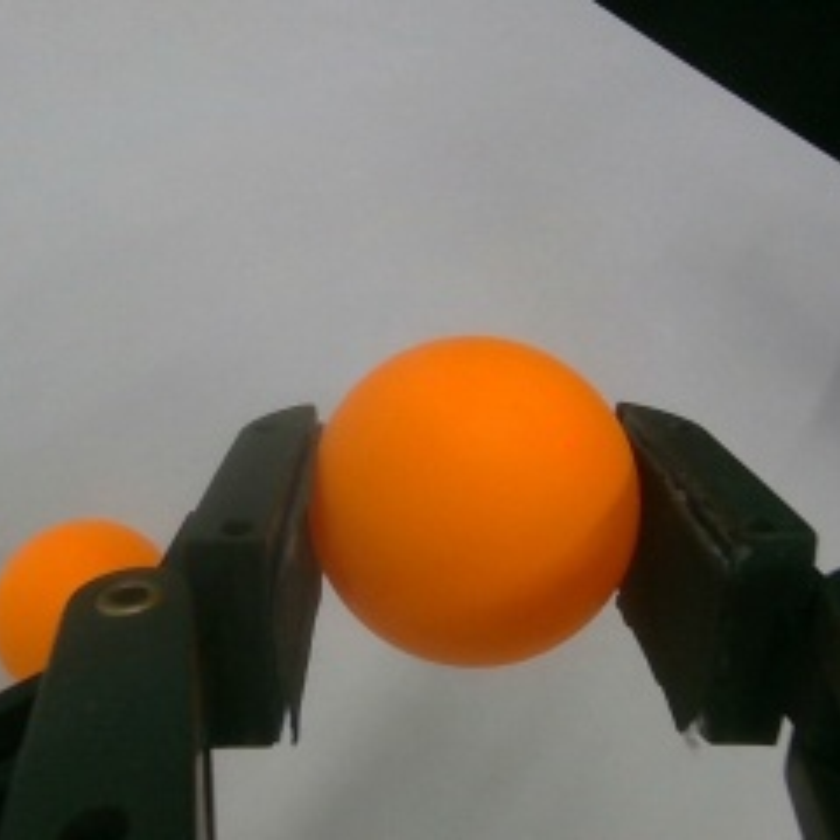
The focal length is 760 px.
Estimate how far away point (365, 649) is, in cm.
20.9
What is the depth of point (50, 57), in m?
0.31
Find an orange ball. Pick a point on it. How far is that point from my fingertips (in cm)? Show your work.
Where the fingertips would meet: pixel (457, 470), depth ≈ 11.4 cm
Orange ball: pixel (477, 477), depth ≈ 7.0 cm
Forward = object depth - fingertip depth = 7.0 - 11.4 = -4.4 cm
Right of the fingertips ≈ -0.2 cm
Down from the fingertips ≈ -0.2 cm
Total distance = √(forward² + right² + down²) = √((-4.4)² + (-0.2)² + (-0.2)²) = 4.4 cm
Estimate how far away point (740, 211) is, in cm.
39.6
